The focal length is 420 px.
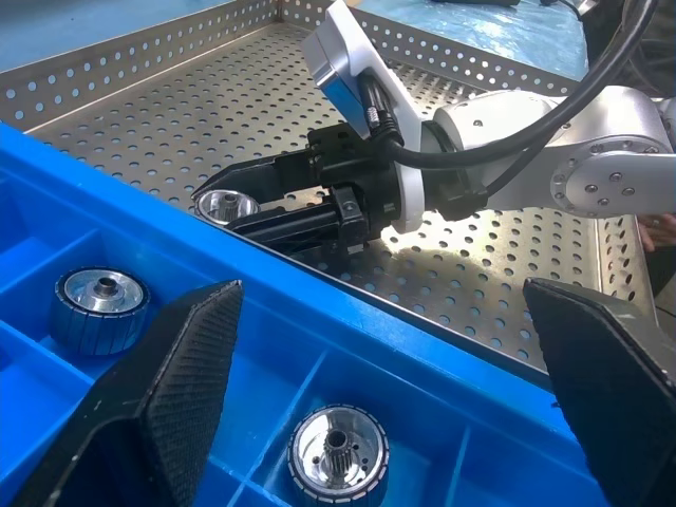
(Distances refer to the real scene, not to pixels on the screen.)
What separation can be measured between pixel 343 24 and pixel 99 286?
0.492ft

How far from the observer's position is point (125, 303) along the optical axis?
6.65 inches

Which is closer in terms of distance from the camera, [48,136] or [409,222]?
[409,222]

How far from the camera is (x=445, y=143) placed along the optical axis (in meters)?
0.216

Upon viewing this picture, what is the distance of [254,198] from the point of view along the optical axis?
24.7 cm

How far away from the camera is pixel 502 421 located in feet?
0.455

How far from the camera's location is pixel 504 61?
0.488 metres

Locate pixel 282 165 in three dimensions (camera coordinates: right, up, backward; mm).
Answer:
(-33, 55, -244)

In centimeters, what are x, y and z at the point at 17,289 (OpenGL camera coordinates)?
(-12.3, -1.2, -15.5)

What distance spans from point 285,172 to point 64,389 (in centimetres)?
15.5

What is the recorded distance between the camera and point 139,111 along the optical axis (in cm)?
34.5

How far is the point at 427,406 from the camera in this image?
151 mm

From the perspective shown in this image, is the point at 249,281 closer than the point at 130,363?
No

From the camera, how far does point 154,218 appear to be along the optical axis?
0.555 ft

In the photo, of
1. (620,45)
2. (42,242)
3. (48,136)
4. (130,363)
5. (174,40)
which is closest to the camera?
(130,363)

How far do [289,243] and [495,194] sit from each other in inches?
4.70

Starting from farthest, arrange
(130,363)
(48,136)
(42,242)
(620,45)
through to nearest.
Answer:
(48,136) > (42,242) > (620,45) > (130,363)

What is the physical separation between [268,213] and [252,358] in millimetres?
73

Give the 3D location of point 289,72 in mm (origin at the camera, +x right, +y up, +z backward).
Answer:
(-53, 202, -444)

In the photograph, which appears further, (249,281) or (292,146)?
(292,146)

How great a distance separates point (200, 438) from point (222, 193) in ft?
0.585

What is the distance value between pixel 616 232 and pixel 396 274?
0.556 ft

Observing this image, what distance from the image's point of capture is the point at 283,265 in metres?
0.162
